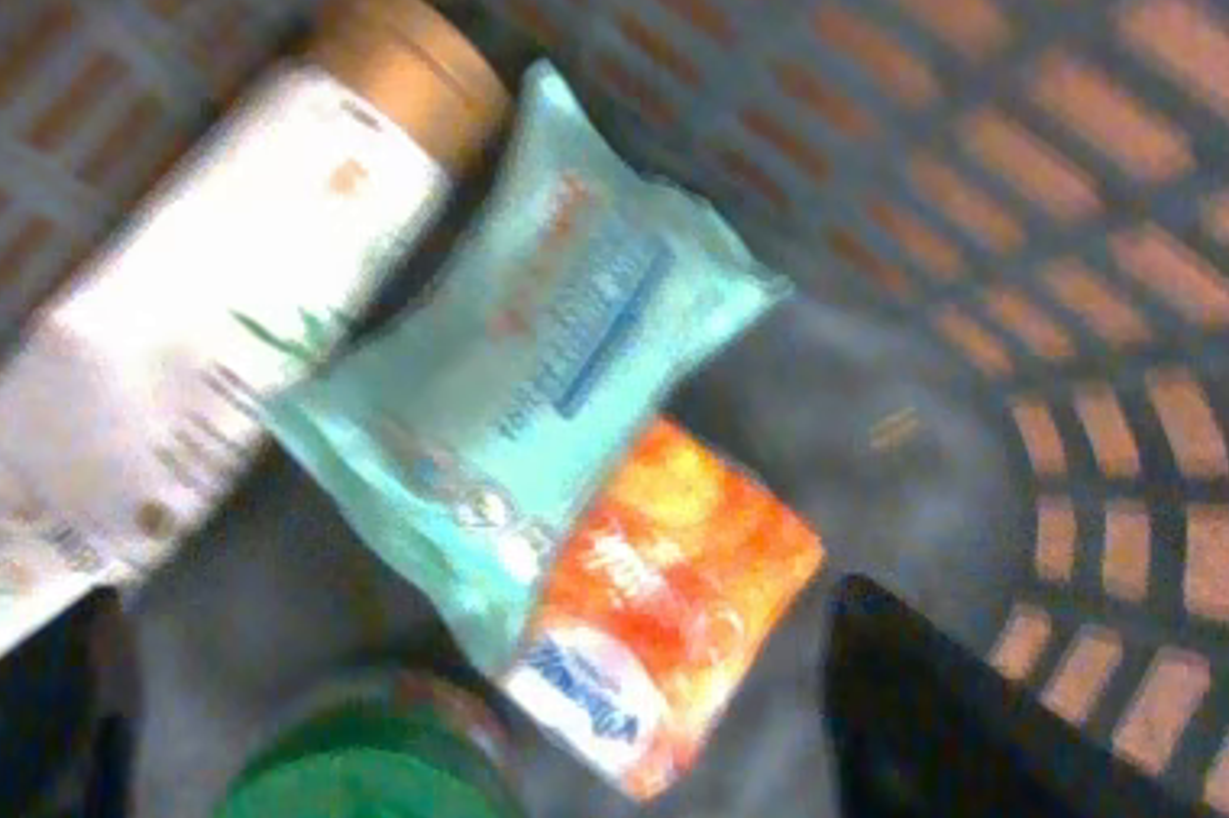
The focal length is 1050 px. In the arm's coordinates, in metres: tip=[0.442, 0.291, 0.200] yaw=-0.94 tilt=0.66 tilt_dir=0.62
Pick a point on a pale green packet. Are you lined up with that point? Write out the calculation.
Pale green packet: pixel (460, 431)
Spot straight below the gripper: (474, 546)
Error right in the picture: about -0.004 m
Error up in the picture: about 0.024 m
Picture right, in the arm's axes = (cos(yaw), sin(yaw)) = (cos(-0.94), sin(-0.94)) = (0.590, -0.808)
Picture up, in the arm's axes = (-sin(yaw), cos(yaw)) = (0.808, 0.590)
Move = error right * picture right + error up * picture up = -0.004 * (0.590, -0.808) + 0.024 * (0.808, 0.590) = (0.017, 0.017) m
Target = tip + move = (0.442, 0.291) + (0.017, 0.017) = (0.459, 0.308) m
Distance to move = sqrt(0.017^2 + 0.017^2) = 0.024 m
Lined up (within 0.02 m)? 0.024 >= 0.02, so no
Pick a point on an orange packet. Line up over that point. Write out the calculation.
Orange packet: pixel (690, 557)
Spot straight below the gripper: (474, 546)
Error right in the picture: about 0.050 m
Error up in the picture: about -0.003 m
Picture right, in the arm's axes = (cos(yaw), sin(yaw)) = (cos(-0.94), sin(-0.94)) = (0.590, -0.808)
Picture up, in the arm's axes = (-sin(yaw), cos(yaw)) = (0.808, 0.590)
Move = error right * picture right + error up * picture up = 0.050 * (0.590, -0.808) + (-0.003) * (0.808, 0.590) = (0.027, -0.042) m
Target = tip + move = (0.442, 0.291) + (0.027, -0.042) = (0.469, 0.249) m
Distance to move = sqrt(0.027^2 + (-0.042)^2) = 0.050 m
Lined up to begin with (within 0.02 m)? 0.050 >= 0.02, so no
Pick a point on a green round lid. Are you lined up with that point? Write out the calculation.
Green round lid: pixel (373, 780)
Spot straight below the gripper: (474, 546)
Error right in the picture: about -0.017 m
Error up in the picture: about -0.036 m
Picture right, in the arm's axes = (cos(yaw), sin(yaw)) = (cos(-0.94), sin(-0.94)) = (0.590, -0.808)
Picture up, in the arm's axes = (-sin(yaw), cos(yaw)) = (0.808, 0.590)
Move = error right * picture right + error up * picture up = -0.017 * (0.590, -0.808) + (-0.036) * (0.808, 0.590) = (-0.039, -0.008) m
Target = tip + move = (0.442, 0.291) + (-0.039, -0.008) = (0.403, 0.283) m
Distance to move = sqrt((-0.039)^2 + (-0.008)^2) = 0.040 m
Lined up (within 0.02 m)? 0.040 >= 0.02, so no
